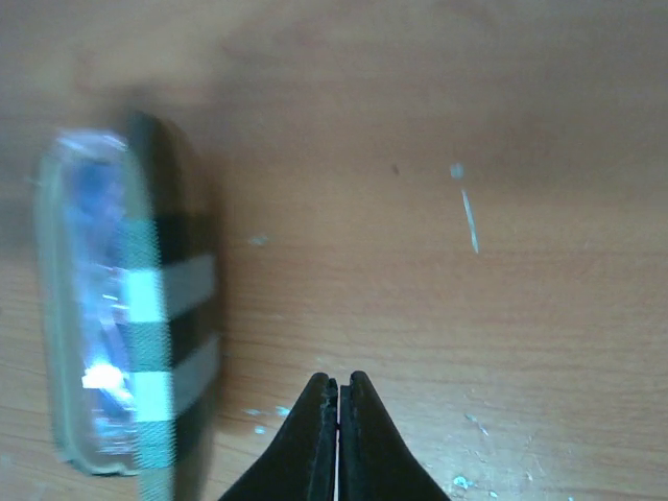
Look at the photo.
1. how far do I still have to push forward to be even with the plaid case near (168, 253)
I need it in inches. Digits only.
1.9
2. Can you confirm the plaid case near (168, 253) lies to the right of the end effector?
Nope.
